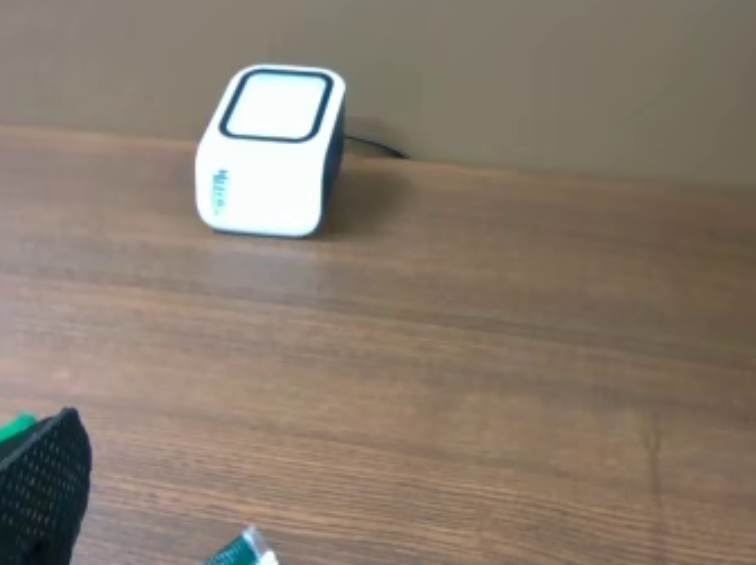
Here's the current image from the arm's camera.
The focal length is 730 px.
In which direction and by how much should the end effector translate sideways to align with the green-lidded jar at [238, 557]? I need it in m. No need to be exact.
Left by 0.08 m
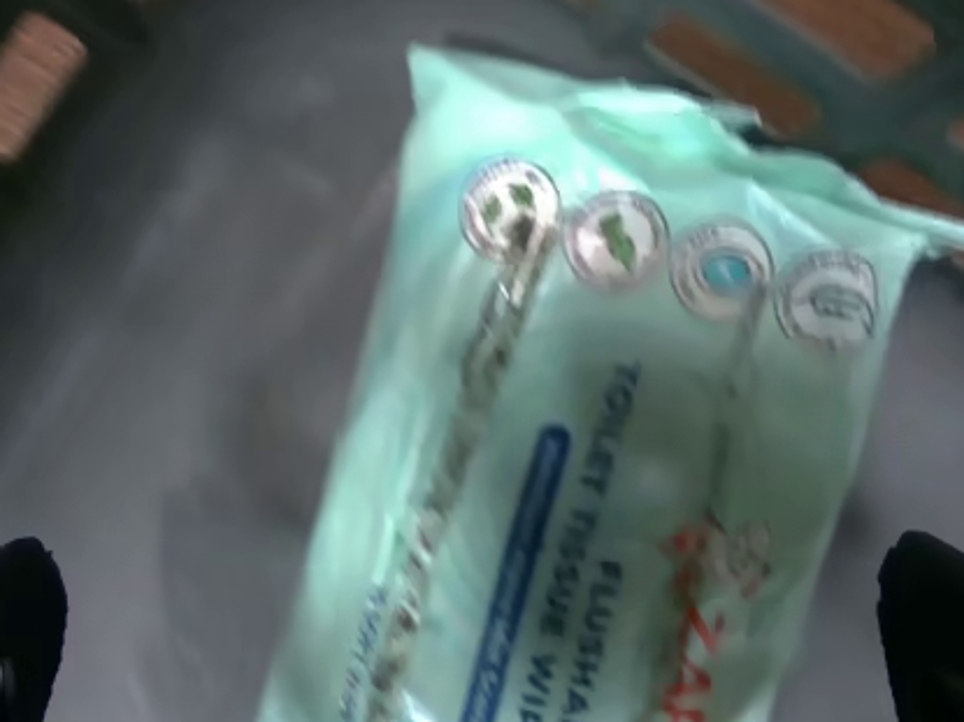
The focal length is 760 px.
In which direction and by how much should the end effector translate sideways to align with the pale green pack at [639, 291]? I need it in m. No need to be exact.
Right by 0.02 m
